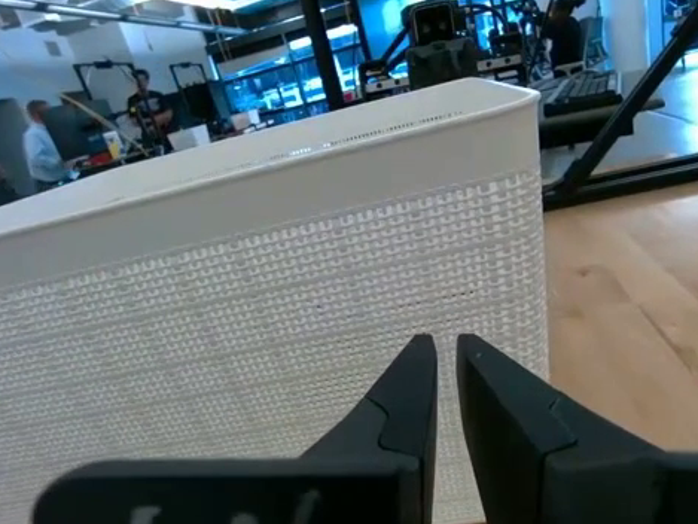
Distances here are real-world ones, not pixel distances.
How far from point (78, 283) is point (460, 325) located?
0.171 m

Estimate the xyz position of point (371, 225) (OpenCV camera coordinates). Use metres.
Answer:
(0.010, -0.015, 0.197)

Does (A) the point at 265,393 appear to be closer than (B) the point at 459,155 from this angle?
No

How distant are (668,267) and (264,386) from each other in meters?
0.415

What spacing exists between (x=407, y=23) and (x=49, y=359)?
0.485 m

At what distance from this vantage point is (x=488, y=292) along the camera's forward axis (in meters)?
0.206

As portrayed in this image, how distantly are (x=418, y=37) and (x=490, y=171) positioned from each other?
41.3 cm

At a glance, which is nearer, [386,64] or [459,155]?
[459,155]

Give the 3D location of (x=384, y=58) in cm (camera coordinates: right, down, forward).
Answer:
(4.1, -22.8, 54.0)

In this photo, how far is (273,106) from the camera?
173.94 inches

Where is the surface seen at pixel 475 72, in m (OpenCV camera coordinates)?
(0.137, -0.204, 0.508)

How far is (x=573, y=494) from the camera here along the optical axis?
0.159 feet

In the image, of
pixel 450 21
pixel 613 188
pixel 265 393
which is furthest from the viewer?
pixel 613 188

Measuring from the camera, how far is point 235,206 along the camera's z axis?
199 mm

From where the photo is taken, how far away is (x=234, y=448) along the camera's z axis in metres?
0.260

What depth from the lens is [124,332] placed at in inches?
9.20

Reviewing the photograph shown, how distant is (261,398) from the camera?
0.797 ft

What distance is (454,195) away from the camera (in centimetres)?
18.9

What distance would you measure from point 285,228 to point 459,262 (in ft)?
0.243

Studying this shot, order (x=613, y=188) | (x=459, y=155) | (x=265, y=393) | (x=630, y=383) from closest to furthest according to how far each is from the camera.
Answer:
1. (x=459, y=155)
2. (x=265, y=393)
3. (x=630, y=383)
4. (x=613, y=188)

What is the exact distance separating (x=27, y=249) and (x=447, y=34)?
471mm

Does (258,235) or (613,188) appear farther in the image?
(613,188)

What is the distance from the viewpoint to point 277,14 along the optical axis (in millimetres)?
4433
